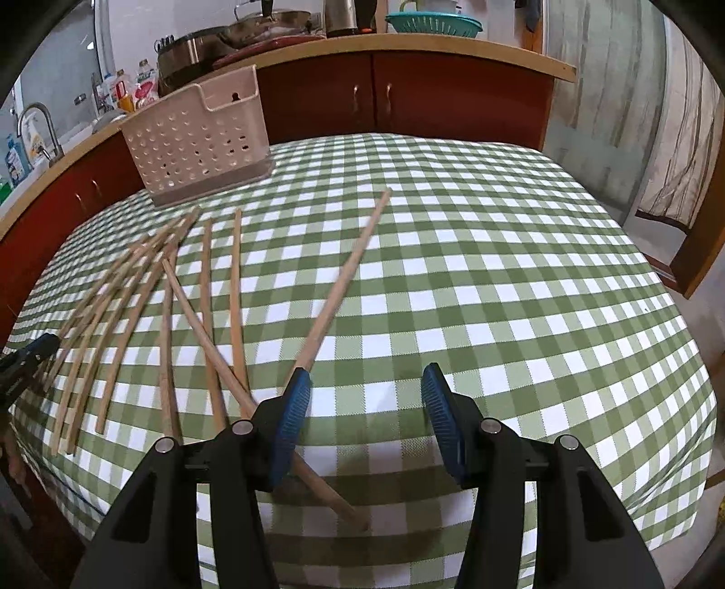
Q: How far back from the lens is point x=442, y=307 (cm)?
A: roughly 15.7 centimetres
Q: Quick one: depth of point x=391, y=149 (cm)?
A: roughly 32.4 centimetres
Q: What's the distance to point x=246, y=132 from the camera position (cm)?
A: roughly 24.4 centimetres
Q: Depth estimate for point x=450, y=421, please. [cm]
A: roughly 8.1 centimetres
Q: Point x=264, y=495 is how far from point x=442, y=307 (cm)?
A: roughly 13.6 centimetres
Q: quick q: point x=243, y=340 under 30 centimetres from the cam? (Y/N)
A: Y
